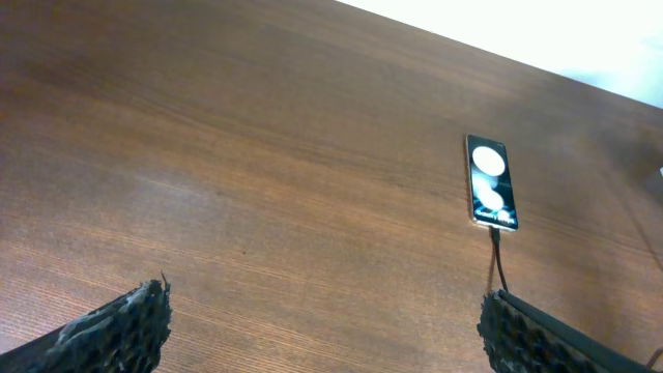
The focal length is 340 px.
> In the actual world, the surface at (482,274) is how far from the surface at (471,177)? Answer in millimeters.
151 millimeters.
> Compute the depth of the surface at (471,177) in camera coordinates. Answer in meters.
0.518 meters.
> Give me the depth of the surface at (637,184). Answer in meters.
0.604 meters.
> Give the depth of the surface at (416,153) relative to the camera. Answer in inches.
20.6 inches.
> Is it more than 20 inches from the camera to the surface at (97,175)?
No.
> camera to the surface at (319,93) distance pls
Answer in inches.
21.5 inches.
